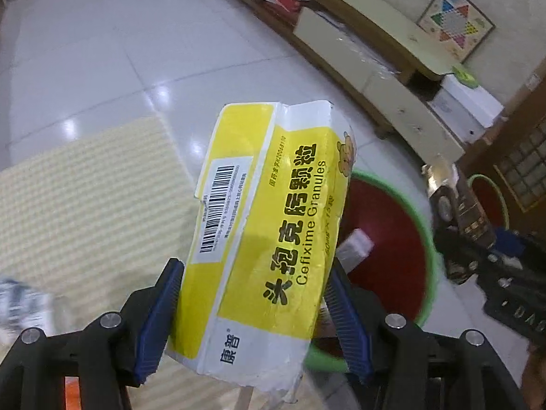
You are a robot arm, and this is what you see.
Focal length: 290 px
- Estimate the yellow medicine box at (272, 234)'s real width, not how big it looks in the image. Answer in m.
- 0.050 m
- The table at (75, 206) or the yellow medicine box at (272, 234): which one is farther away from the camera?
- the table
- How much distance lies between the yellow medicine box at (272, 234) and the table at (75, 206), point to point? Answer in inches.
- 10.9 in
